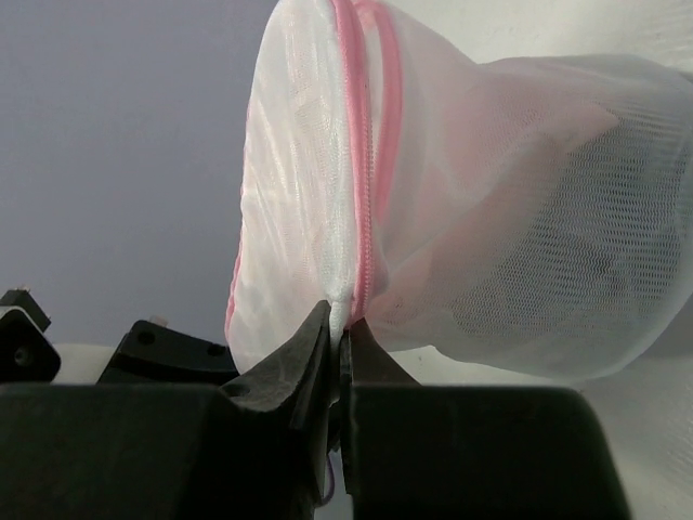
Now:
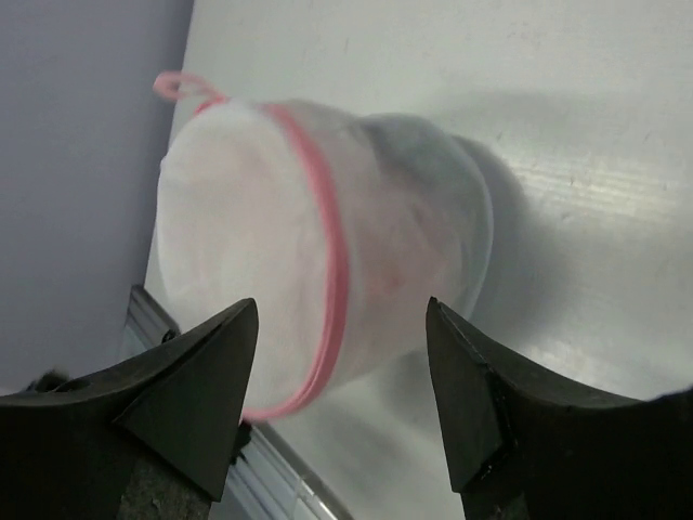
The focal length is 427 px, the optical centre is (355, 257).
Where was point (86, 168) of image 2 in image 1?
[234, 147]
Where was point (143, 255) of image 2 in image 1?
hidden
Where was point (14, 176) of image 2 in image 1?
[179, 158]
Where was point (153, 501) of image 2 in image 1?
on the gripper
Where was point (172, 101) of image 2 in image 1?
hidden
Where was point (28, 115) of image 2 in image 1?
[187, 102]
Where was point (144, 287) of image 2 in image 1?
hidden
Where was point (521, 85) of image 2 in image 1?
out of view
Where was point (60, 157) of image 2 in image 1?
[213, 139]
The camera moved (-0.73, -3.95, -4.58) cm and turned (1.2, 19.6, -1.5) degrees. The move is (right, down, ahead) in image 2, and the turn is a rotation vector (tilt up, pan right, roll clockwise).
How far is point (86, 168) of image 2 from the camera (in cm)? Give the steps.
In image 1: (234, 147)
Lens distortion: small
Corrected for the turn = (234, 147) rotated by (-1.2, -19.6, 1.5) degrees = (56, 132)
Shift in y = 132 − 168 = -36 px
Pixels from centre = 132 − 257 = -125 px
Depth = (focal length × move down − pixels from centre × move ahead) / shift = (427 × (-3.95) − (-125) × (-4.58)) / (-36) = (-1686.65 − 572.5) / (-36) = -2259.15 / (-36) = 62.8 cm
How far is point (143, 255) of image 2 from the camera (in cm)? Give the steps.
In image 1: hidden, so can't triangulate
Depth ≈ 73.2 cm
